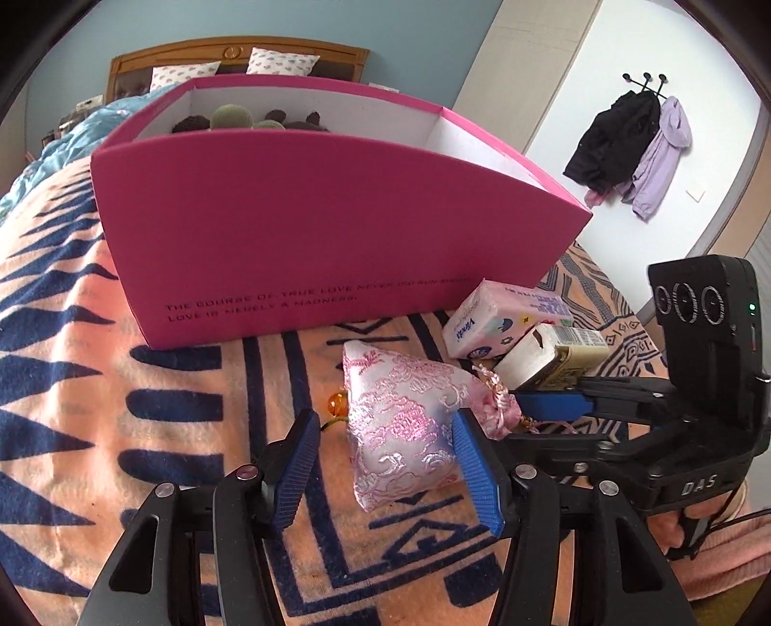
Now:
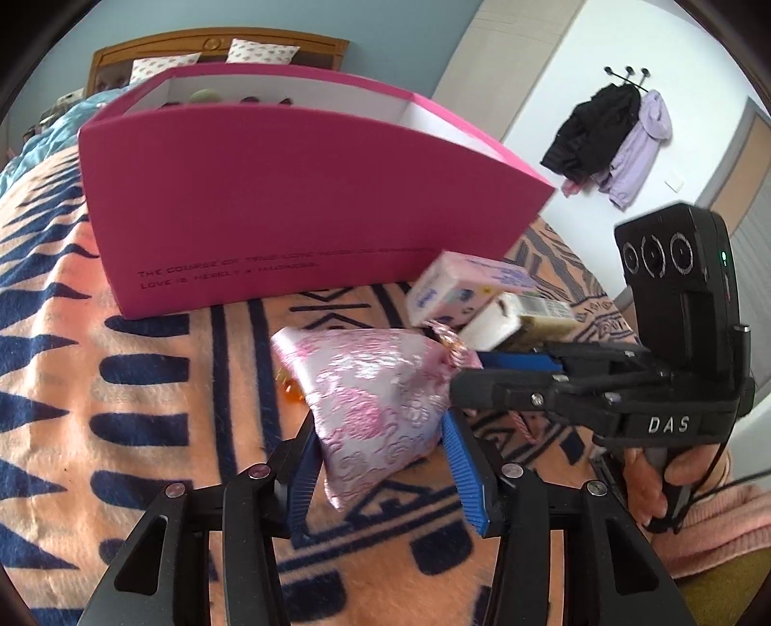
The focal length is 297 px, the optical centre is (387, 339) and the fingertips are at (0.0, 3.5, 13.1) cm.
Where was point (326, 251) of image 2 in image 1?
[366, 284]
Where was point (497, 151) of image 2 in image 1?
[536, 177]
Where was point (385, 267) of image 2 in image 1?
[424, 298]
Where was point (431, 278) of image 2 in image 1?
[469, 307]
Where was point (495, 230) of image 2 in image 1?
[532, 257]
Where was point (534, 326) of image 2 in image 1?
[569, 355]
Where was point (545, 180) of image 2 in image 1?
[581, 205]
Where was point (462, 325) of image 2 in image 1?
[501, 356]
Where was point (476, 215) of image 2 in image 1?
[514, 243]
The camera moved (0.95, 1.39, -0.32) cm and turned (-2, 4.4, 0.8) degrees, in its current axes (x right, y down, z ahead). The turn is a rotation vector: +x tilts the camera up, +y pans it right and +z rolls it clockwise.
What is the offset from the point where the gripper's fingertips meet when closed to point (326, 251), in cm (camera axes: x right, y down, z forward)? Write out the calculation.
Same point in image 1: (366, 284)
Lens distortion: too large to triangulate
Depth by eye ≈ 15.1 cm
Right of the camera ≈ -3.2 cm
Down from the camera ≈ -4.7 cm
Offset = (right, down, depth) - fingertips = (-3.2, -4.7, 15.1) - (0.0, 3.5, 13.1) = (-3.2, -8.2, 2.0) cm
Would the fingertips close on that exact spot? no
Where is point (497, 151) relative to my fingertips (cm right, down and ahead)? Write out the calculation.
Same point in image 1: (536, 177)
Lens distortion: too large to triangulate
Depth by eye ≈ 22.1 cm
Right of the camera ≈ 10.2 cm
Down from the camera ≈ -17.4 cm
Offset = (right, down, depth) - fingertips = (10.2, -17.4, 22.1) - (0.0, 3.5, 13.1) = (10.2, -20.9, 9.0) cm
Would the fingertips close on that exact spot? no
